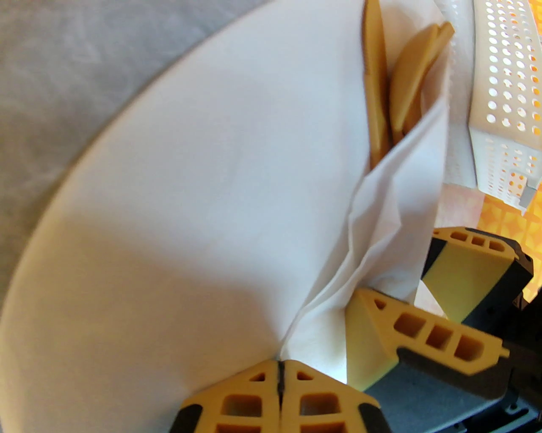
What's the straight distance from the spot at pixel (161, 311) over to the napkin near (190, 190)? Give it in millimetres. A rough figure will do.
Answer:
27 mm
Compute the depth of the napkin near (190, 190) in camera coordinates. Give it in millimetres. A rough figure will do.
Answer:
53 mm
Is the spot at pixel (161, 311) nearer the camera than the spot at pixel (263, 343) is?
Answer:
yes
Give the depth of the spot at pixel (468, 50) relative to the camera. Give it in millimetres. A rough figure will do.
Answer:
163 mm
